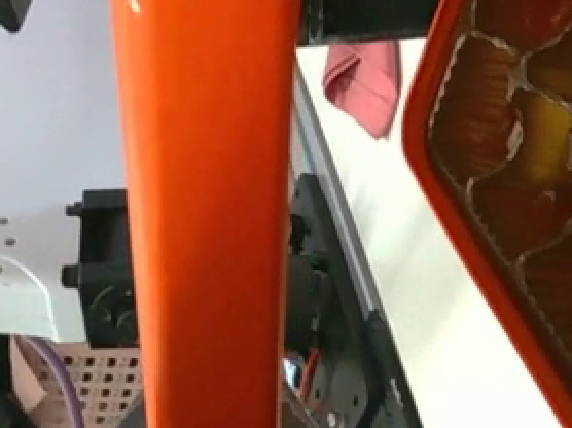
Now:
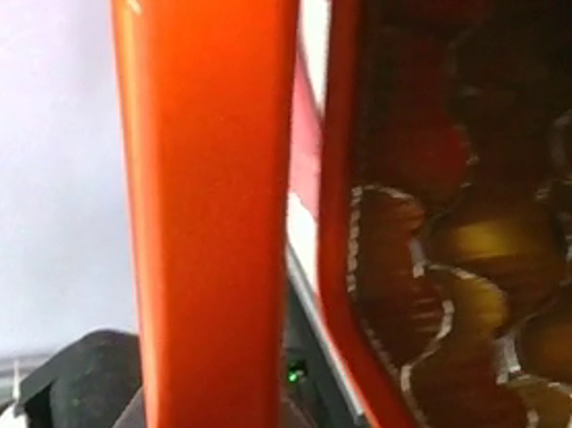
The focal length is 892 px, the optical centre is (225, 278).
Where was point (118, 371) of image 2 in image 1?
hidden
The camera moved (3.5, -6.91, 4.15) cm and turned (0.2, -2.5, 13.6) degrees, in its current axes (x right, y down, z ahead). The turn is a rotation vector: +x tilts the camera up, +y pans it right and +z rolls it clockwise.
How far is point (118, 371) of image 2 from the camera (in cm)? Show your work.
Match in image 1: hidden, so can't triangulate
Estimated depth ≈ 44.0 cm
